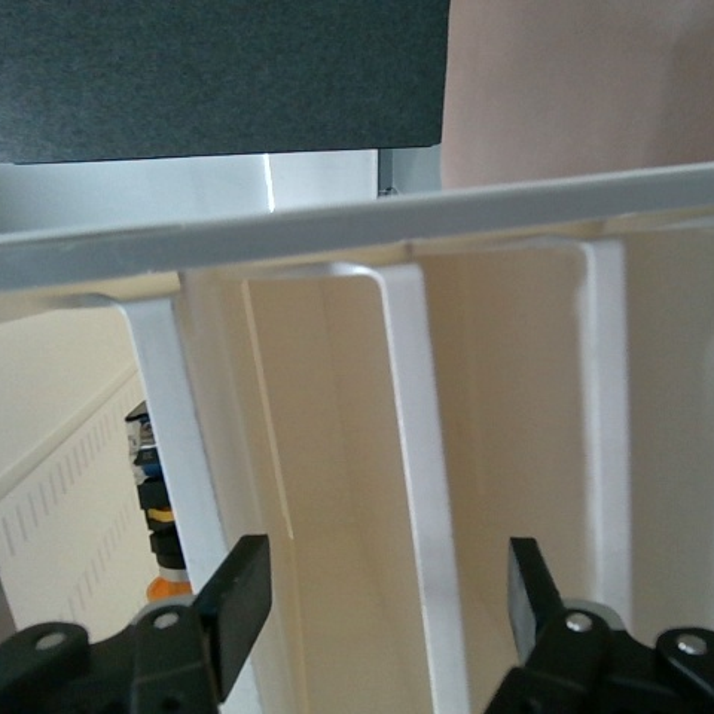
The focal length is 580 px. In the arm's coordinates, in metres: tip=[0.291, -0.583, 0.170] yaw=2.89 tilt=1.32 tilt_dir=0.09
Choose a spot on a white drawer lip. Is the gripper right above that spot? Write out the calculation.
White drawer lip: at (415, 491)
Where the gripper would land: (452, 566)
Error right in the picture: about -0.012 m
Error up in the picture: about 0.021 m
Picture right, in the arm's axes = (cos(yaw), sin(yaw)) = (cos(2.89), sin(2.89)) = (-0.969, 0.249)
Picture up, in the arm's axes = (-sin(yaw), cos(yaw)) = (-0.249, -0.969)
Move = error right * picture right + error up * picture up = -0.012 * (-0.969, 0.249) + 0.021 * (-0.249, -0.969) = (0.006, -0.023) m
New position = tip + move = (0.291, -0.583) + (0.006, -0.023) = (0.297, -0.606) m
Length of the move = sqrt(0.006^2 + (-0.023)^2) = 0.024 m
Lined up (within 0.02 m)? 0.024 >= 0.02, so no
